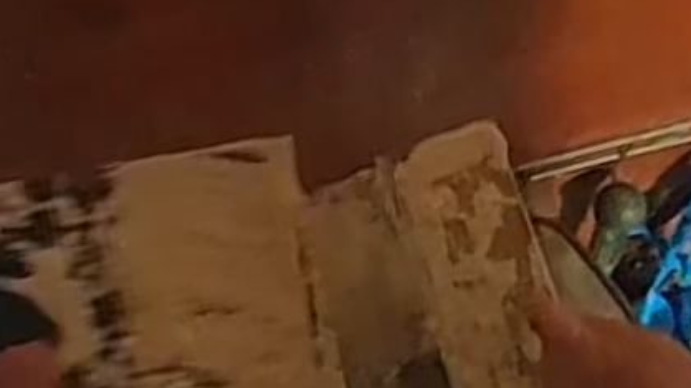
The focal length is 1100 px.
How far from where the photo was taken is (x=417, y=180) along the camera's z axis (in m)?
0.273

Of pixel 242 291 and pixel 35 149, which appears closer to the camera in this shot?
pixel 242 291

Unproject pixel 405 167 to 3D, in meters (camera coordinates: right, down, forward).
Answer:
(0.015, -0.007, 0.272)

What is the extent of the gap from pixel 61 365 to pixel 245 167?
6.4 centimetres

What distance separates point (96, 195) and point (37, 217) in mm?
15

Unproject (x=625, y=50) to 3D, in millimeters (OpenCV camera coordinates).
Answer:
(127, -65, 501)

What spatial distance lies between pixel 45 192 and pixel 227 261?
46 mm

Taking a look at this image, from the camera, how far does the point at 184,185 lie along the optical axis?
26.5 centimetres

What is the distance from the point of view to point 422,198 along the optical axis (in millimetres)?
271

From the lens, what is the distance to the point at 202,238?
10.46 inches

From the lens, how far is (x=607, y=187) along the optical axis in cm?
68.1

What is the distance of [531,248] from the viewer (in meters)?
0.271

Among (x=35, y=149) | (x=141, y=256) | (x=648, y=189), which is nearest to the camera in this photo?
(x=141, y=256)

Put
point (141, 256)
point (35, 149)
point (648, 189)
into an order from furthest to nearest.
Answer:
point (648, 189), point (35, 149), point (141, 256)

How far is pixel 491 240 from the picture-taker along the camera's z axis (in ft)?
0.890

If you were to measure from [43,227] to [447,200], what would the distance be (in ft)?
0.315

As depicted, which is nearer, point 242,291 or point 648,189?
point 242,291

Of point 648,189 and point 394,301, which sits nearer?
point 394,301

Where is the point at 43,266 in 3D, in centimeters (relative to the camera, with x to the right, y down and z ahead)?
(-6.7, 1.6, 24.7)

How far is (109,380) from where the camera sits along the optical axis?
25.1 centimetres

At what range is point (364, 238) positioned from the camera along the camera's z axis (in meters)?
0.279

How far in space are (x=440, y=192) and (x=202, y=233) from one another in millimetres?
59
